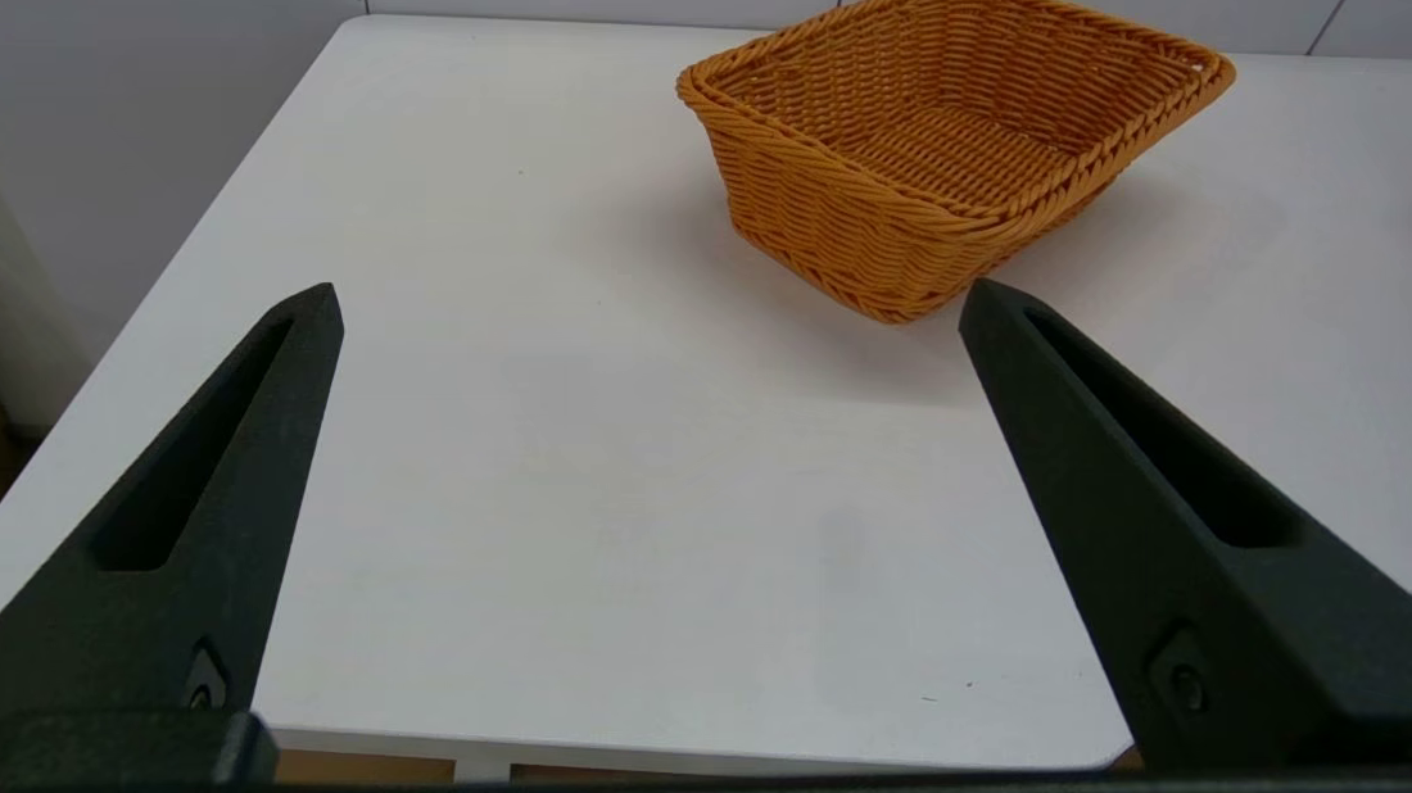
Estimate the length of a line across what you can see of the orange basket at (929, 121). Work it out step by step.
Physical size ≈ 28.2 cm
Edges: (733, 221), (1174, 36)
Size in pixels = √((1174 - 733)² + (221 - 36)²) = 478 px
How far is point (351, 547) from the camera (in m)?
0.321
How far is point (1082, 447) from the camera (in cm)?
9.2
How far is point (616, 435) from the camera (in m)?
0.368
